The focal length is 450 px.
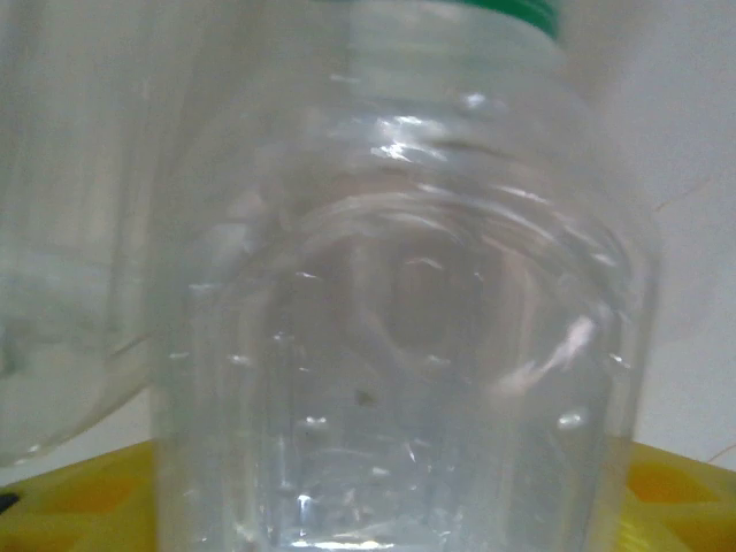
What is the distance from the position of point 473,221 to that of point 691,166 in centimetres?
5.4

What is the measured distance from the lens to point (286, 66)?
90mm

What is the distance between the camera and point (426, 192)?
3.57 inches

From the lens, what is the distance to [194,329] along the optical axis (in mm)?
92

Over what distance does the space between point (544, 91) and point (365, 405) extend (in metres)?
0.074

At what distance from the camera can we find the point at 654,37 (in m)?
0.095

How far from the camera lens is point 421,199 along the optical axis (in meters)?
0.091

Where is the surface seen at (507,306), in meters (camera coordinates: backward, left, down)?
(-0.092, -0.028, 0.006)

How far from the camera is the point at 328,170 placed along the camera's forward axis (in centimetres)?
9.1

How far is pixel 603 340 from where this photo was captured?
3.90 inches

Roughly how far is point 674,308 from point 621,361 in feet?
0.061

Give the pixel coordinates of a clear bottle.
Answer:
(401, 321)

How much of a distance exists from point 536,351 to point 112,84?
0.329 feet

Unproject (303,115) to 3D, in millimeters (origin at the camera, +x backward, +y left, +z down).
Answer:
(-91, 13, -32)

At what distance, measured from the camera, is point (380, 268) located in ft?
0.296
